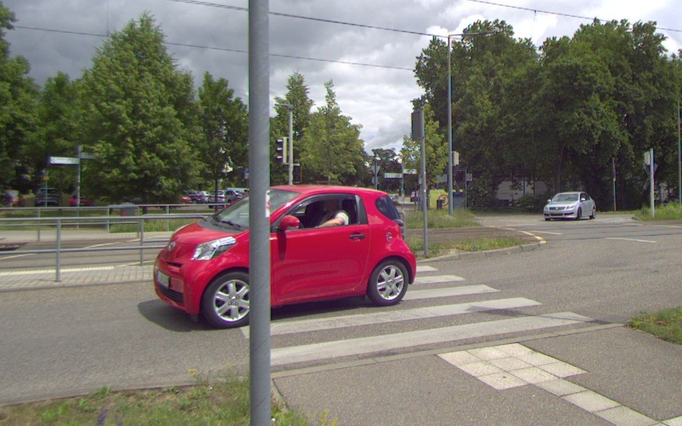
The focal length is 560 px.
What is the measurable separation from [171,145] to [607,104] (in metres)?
33.4

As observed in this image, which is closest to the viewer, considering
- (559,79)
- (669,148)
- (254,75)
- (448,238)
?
(254,75)

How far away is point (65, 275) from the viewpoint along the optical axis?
28.9 ft

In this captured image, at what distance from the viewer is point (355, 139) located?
77.4ft

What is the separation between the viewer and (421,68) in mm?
69766

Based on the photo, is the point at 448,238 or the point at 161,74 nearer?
the point at 448,238

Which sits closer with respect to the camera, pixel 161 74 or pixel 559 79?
pixel 161 74

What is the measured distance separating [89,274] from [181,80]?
20.2m

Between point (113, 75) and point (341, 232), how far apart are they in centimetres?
2194

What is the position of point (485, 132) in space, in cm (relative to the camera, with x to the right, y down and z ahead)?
(1231, -663, 4646)

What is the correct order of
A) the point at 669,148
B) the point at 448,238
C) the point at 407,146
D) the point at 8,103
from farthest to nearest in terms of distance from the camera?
the point at 669,148 → the point at 8,103 → the point at 407,146 → the point at 448,238

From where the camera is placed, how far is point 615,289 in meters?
7.59

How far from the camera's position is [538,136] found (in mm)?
42245

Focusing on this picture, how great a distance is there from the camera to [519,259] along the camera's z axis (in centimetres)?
1048

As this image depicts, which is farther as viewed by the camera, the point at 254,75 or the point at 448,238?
the point at 448,238

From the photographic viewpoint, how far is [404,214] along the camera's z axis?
23.8 ft

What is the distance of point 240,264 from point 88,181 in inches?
936

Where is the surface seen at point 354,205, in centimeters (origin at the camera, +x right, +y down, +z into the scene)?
(21, -11, 794)

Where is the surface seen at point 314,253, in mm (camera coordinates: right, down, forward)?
(-284, 437, 6511)

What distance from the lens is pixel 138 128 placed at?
2579 cm

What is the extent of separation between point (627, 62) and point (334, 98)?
3521 centimetres

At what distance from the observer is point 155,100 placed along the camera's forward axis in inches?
1035

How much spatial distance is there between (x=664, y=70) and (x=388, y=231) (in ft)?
159
